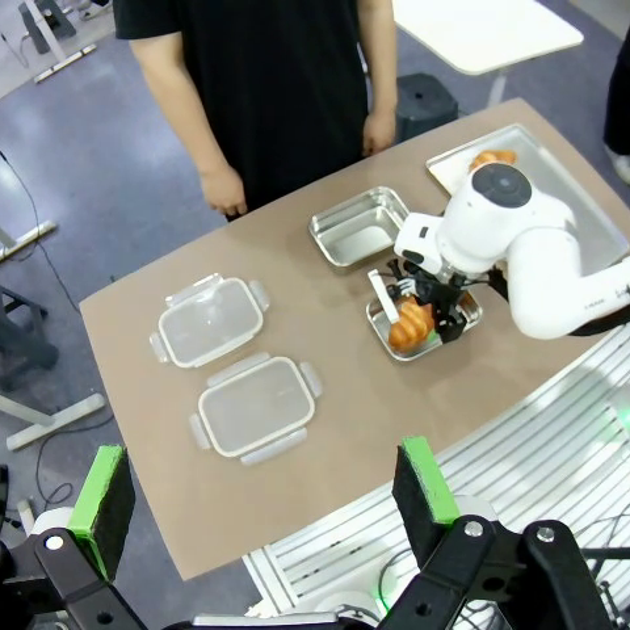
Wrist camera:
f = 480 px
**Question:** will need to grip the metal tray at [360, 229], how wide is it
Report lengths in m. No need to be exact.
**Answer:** 0.12

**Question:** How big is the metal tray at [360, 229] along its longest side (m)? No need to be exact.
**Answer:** 0.19

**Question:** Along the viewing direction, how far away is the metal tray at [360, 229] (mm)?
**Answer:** 929

